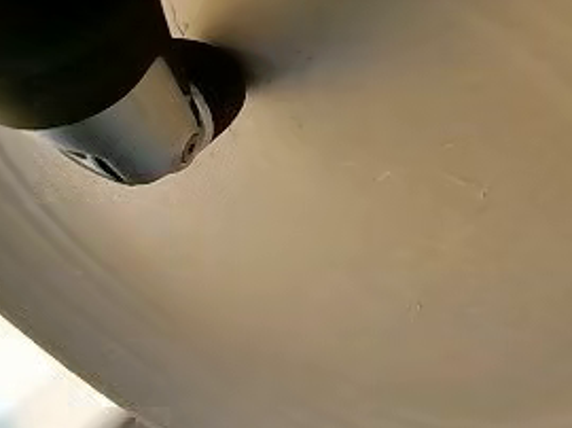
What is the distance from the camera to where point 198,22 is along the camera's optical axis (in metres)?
0.117

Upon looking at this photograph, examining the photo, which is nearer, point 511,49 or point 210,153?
point 511,49

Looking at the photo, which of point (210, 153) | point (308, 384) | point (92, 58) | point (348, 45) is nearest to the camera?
point (92, 58)

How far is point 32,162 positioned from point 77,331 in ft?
0.211

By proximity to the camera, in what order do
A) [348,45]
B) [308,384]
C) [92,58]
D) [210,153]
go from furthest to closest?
[308,384]
[210,153]
[348,45]
[92,58]

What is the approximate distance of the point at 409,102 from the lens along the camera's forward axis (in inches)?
4.19

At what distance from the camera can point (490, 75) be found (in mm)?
89

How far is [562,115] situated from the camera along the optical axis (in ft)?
0.290

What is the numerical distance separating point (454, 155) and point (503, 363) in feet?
0.197

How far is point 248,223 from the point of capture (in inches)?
6.32

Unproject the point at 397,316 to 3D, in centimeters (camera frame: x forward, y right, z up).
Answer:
(16.0, 2.6, -2.3)

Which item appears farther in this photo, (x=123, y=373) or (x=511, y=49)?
(x=123, y=373)

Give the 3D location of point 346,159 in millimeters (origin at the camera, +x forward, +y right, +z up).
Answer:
(131, 12, 11)

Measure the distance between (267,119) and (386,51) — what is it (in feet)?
0.127

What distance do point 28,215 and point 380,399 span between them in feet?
0.362

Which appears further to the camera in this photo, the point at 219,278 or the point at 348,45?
the point at 219,278

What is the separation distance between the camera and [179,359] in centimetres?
21.8

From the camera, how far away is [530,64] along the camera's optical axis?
8.2 centimetres

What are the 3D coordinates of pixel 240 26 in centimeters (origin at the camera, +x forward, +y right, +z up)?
(11.2, -0.8, 3.2)

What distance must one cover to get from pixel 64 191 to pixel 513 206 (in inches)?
4.66

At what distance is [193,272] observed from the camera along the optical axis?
7.31 inches

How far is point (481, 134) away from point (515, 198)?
0.016m

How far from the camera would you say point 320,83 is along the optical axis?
0.380 feet
